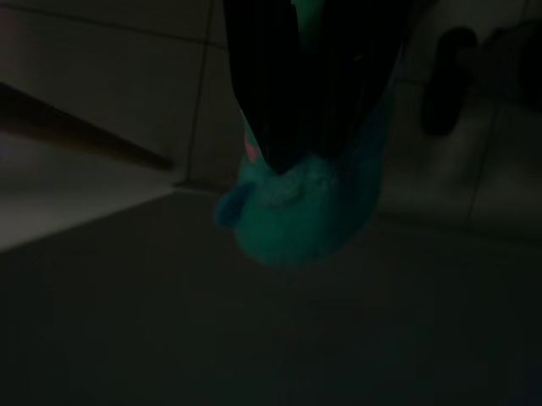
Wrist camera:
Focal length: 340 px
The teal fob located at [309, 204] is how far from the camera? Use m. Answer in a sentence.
The teal fob located at [309, 204] lies at roughly 0.100 meters from the camera.
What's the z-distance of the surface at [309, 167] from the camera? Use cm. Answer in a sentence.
The surface at [309, 167] is at a depth of 9.5 centimeters.
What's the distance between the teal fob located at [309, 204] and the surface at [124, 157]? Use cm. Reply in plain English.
Straight-line distance, the teal fob located at [309, 204] to the surface at [124, 157]: 44.9 centimeters.
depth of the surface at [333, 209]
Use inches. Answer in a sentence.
The surface at [333, 209] has a depth from the camera of 3.9 inches.
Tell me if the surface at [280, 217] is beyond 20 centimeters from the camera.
No.
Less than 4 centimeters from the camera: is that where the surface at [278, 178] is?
No.
